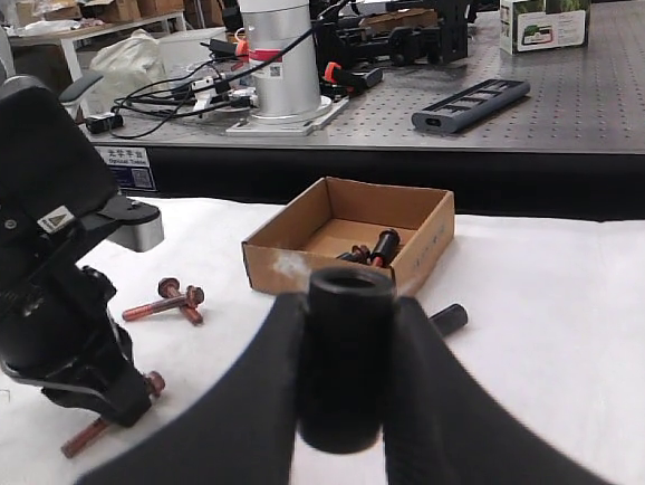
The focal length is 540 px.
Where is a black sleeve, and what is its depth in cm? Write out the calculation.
Position in the image: (347, 379)
Edges: (336, 454), (355, 264)
Apparent size = √((355 - 336)² + (454 - 264)²) = 191 px
Actual size ≈ 3.8 cm
Distance = focal length × actual size / apparent size = 540 × 3.8 / 191 = 10.7 cm
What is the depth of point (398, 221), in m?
0.576
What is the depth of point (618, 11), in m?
1.369
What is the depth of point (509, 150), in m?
0.601
